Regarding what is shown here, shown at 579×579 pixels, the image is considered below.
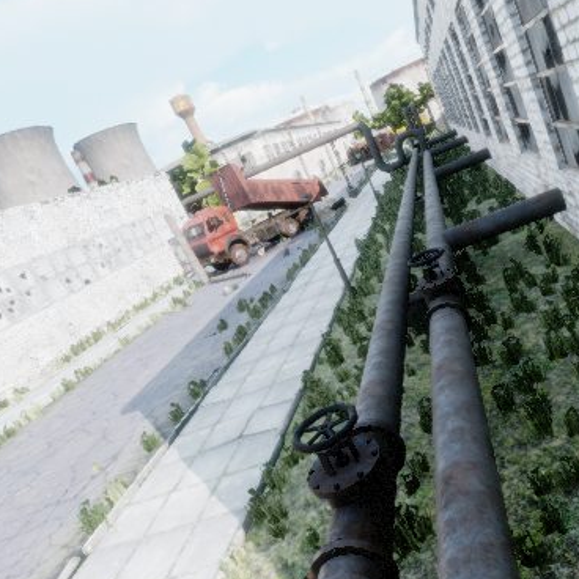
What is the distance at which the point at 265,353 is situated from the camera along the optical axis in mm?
13995

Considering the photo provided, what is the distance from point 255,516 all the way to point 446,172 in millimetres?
20799

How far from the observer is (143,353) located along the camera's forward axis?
827 inches

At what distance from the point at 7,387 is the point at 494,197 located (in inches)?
887

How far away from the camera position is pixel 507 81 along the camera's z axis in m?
13.7

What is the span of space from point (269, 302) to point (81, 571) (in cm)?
1174

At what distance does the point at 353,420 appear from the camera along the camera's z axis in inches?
178

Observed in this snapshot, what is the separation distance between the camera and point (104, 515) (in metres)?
9.19

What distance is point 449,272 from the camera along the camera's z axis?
830cm

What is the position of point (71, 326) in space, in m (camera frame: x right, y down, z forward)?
(-11.26, 1.89, 29.17)

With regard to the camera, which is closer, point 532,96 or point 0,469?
point 532,96

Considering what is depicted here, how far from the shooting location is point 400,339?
25.6 feet

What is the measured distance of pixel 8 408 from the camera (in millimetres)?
22468

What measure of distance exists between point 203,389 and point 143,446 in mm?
2526

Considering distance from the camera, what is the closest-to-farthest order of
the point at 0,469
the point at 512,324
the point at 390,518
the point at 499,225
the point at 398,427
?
the point at 390,518, the point at 398,427, the point at 512,324, the point at 499,225, the point at 0,469

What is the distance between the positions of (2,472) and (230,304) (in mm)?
9849

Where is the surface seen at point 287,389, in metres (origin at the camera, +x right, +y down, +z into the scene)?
(0.03, 2.13, 11.04)

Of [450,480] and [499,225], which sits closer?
[450,480]

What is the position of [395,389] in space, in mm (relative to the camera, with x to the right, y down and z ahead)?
(1407, 1289, 6439)

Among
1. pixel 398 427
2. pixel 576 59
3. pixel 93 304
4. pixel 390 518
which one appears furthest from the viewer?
pixel 93 304

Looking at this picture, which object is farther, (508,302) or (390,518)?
(508,302)

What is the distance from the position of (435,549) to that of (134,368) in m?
15.6

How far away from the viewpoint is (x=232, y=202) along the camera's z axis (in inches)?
1314
